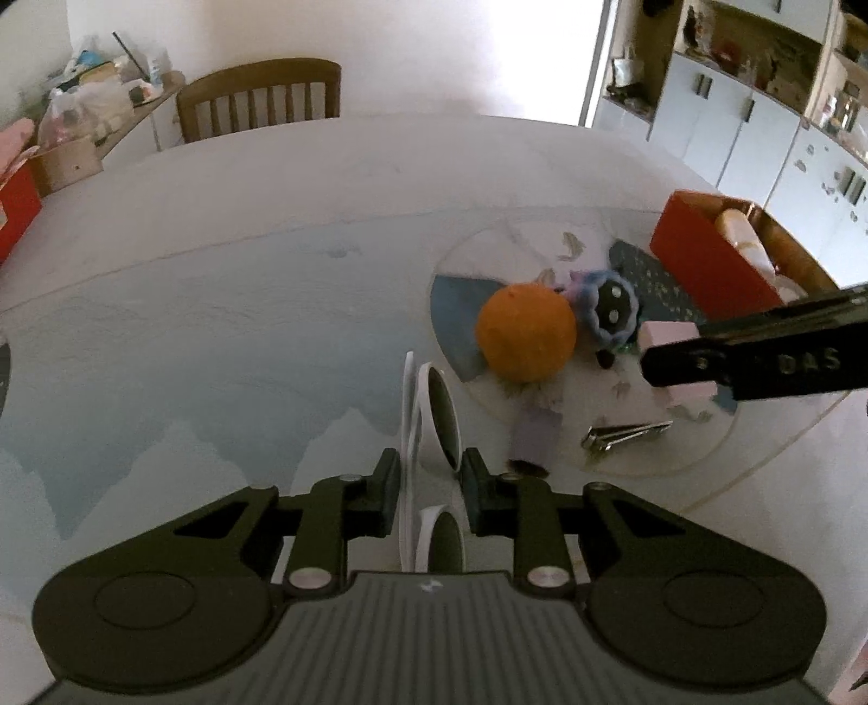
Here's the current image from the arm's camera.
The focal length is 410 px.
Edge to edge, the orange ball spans 5.2 cm.
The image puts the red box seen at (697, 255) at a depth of 28.2 cm.
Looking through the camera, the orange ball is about 19.3 cm away.
